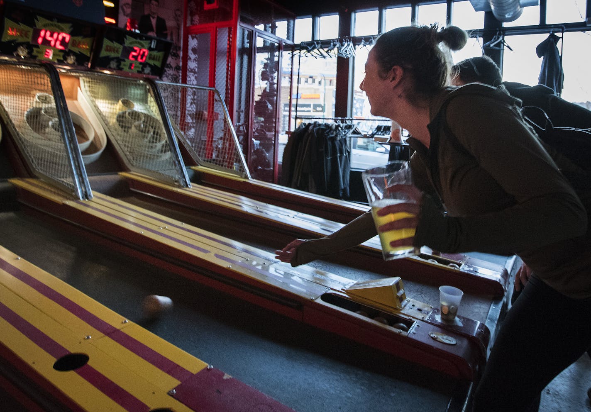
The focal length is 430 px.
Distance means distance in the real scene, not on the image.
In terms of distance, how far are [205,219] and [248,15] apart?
3.96 m

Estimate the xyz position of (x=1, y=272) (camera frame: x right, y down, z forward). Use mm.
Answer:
(-1446, 327, 2133)

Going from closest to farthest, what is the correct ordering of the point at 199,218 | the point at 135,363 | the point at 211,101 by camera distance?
the point at 135,363
the point at 199,218
the point at 211,101

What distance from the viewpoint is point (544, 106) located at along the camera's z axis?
202cm

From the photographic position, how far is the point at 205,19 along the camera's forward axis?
6.68 meters

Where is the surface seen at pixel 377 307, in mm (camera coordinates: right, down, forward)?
(384, 477, 2033)

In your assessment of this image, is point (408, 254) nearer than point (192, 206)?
Yes

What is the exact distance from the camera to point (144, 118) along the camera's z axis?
500 centimetres

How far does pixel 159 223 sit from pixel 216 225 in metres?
0.58

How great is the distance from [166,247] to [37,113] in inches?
103

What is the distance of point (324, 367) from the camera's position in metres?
1.69

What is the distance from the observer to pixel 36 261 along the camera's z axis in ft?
8.48

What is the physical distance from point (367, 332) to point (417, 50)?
1.21 metres

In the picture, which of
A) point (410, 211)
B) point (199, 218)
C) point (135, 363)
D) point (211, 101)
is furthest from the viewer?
point (211, 101)

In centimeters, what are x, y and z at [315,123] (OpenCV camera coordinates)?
(28, -116, 611)

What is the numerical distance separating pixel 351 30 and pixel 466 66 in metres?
5.17

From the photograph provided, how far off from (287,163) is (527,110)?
5005mm

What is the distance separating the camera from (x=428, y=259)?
2754 mm

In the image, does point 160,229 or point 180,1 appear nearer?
point 160,229

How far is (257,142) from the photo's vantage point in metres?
7.04

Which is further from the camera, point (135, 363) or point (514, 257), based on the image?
point (514, 257)

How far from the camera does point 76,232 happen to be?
3213 millimetres

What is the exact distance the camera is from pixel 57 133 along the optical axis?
161 inches
